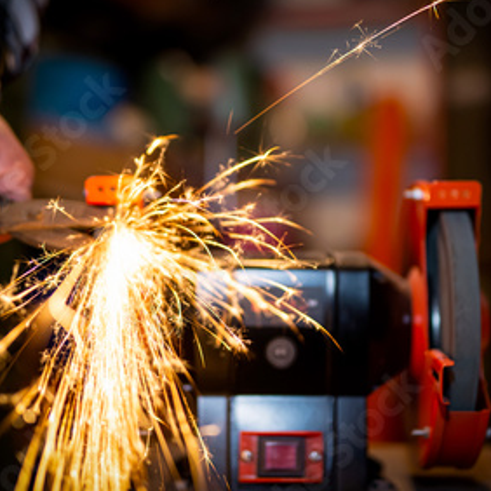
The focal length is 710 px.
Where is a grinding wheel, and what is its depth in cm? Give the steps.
Position in the image: (455, 303)
Edge pixels: (448, 211), (464, 410)
Span in the image = √((464 - 448)² + (410 - 211)²) = 200 px
Physical span ≈ 13.0 cm
Depth = focal length · physical span / span in the image = 710 · 13.0 / 200 = 46.1 cm
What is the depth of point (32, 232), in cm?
50.4
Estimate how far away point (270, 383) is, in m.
0.49
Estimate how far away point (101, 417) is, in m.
0.47
